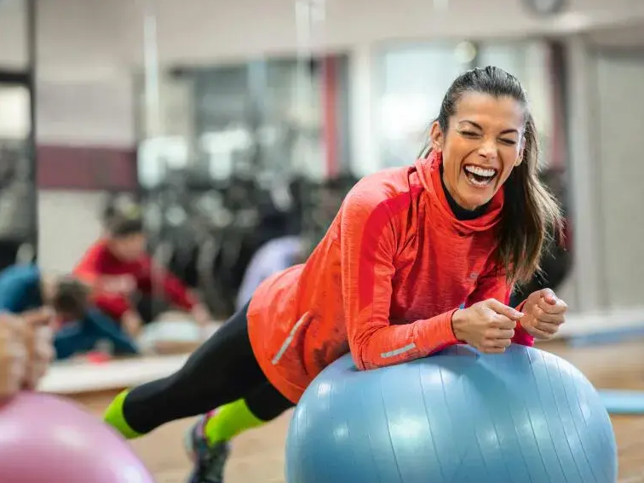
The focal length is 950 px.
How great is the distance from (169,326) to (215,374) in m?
4.71

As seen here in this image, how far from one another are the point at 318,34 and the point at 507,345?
6385 millimetres

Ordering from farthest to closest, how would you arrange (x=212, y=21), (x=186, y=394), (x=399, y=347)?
(x=212, y=21)
(x=186, y=394)
(x=399, y=347)

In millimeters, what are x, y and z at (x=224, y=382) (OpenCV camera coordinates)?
(-224, 324, 2167)

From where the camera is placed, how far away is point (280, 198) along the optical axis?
24.8 ft

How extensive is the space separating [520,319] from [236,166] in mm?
5741

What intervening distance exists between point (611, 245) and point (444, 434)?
26.0 ft

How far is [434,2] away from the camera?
7.88 metres

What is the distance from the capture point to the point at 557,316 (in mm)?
1872

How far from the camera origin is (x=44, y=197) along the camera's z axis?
608 cm

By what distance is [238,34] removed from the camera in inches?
306

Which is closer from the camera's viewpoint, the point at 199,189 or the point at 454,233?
the point at 454,233

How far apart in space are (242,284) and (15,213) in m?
1.90

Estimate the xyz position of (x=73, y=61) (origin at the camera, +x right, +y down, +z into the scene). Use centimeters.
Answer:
(-171, -124, 651)

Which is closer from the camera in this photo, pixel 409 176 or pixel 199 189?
pixel 409 176

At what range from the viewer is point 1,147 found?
5.93 metres

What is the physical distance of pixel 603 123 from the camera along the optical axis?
911cm

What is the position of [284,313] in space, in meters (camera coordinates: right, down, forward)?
(-0.08, 0.16, 2.07)

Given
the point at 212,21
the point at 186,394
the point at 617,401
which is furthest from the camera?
the point at 212,21

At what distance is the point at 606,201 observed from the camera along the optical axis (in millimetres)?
9109

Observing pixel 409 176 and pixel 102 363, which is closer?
pixel 409 176

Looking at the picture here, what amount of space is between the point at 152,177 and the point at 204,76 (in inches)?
43.8

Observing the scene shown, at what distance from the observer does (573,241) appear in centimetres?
901
